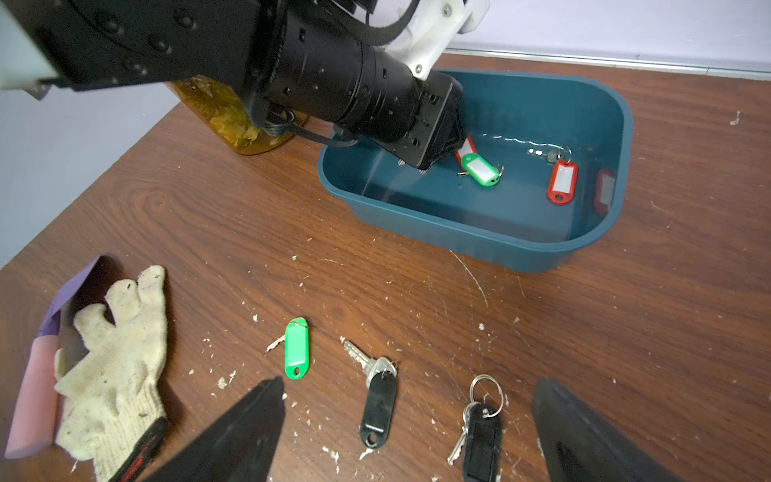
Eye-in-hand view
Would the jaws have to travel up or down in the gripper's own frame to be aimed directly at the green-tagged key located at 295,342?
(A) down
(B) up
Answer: A
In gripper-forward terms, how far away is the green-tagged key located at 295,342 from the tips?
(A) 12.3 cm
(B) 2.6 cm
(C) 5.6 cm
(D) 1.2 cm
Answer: A
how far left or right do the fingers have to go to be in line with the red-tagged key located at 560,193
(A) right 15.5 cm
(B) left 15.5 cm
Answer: A
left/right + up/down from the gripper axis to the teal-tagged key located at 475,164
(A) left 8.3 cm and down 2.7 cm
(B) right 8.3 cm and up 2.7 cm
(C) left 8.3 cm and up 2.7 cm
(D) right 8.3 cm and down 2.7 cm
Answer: B
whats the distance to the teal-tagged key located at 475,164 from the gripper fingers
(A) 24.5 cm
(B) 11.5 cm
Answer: A
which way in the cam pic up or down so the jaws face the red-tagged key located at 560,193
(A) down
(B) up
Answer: B
